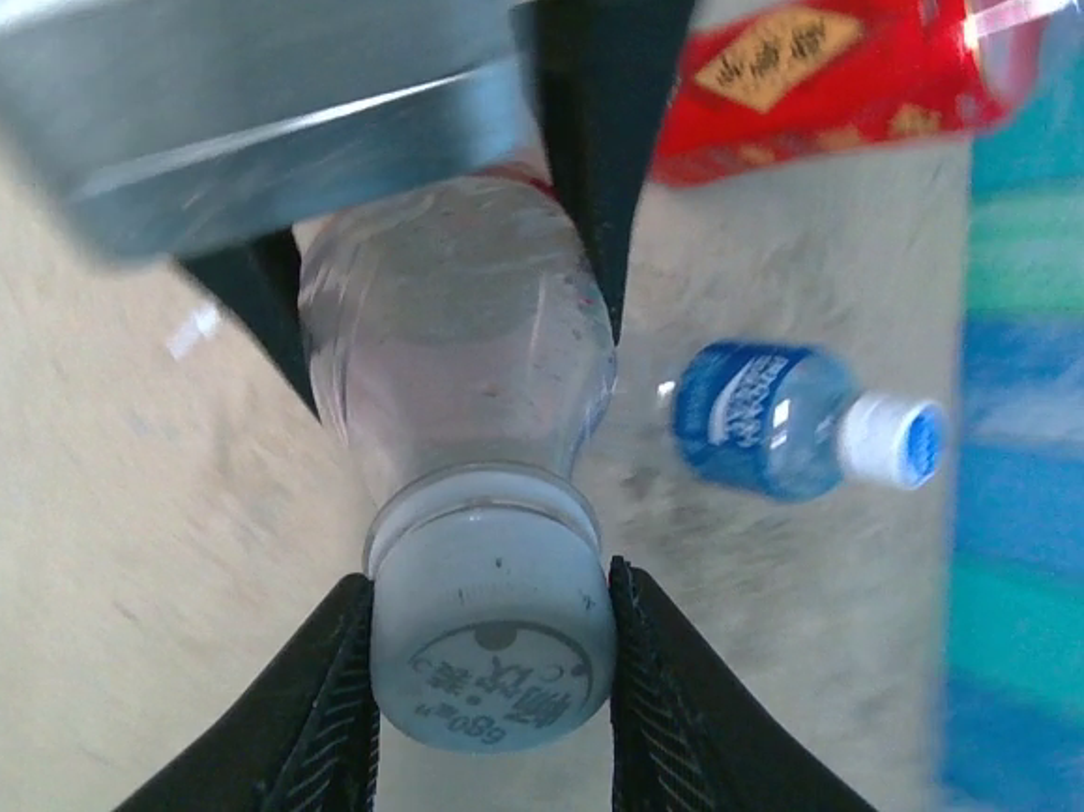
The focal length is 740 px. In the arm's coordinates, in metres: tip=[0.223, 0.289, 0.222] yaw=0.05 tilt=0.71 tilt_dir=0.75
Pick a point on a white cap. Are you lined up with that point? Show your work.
White cap: at (536, 672)
Where the gripper would land, going straight down: (496, 608)
Offset right in the picture ≈ -0.013 m (measured in the arm's xy plane; from this camera angle, the point appears right of the landing spot)
Offset up in the picture ≈ 0.006 m (measured in the arm's xy plane; from this camera angle, the point appears below the landing spot)
Picture right, in the arm's axes = (cos(yaw), sin(yaw)) = (cos(0.05), sin(0.05)) = (0.999, 0.050)
Picture up, in the arm's axes = (-sin(yaw), cos(yaw)) = (-0.050, 0.999)
Move = offset right × picture right + offset up × picture up = -0.013 × (0.999, 0.050) + 0.006 × (-0.050, 0.999) = (-0.013, 0.005) m
Goal = tip + move = (0.223, 0.289) + (-0.013, 0.005) = (0.210, 0.294) m
Distance to move = √((-0.013)² + 0.005²) = 0.014 m
Lined up (within 0.02 m)? 0.014 < 0.02, so yes
